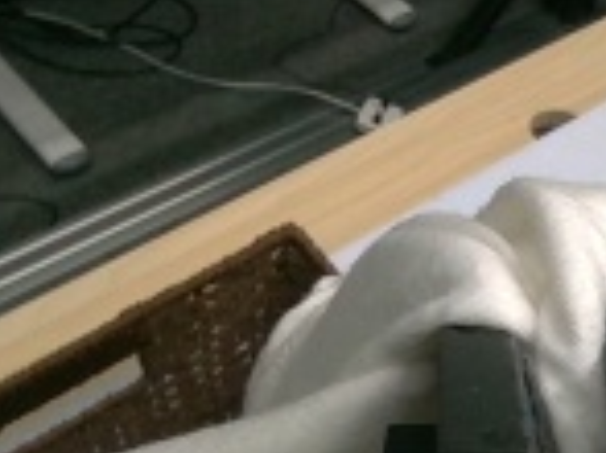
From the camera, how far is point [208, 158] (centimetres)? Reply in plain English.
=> From the viewpoint of this photo, point [208, 158] is 167.0 cm away.
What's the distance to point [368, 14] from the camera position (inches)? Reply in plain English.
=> The estimated depth of point [368, 14] from the camera is 77.3 in.
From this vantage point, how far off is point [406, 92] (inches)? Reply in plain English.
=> Measured from the camera, point [406, 92] is 70.5 in away.
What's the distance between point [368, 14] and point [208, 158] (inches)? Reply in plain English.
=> The straight-line distance between point [368, 14] and point [208, 158] is 21.2 in.
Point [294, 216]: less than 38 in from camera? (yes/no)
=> Yes.
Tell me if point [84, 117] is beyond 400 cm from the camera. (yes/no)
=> No.
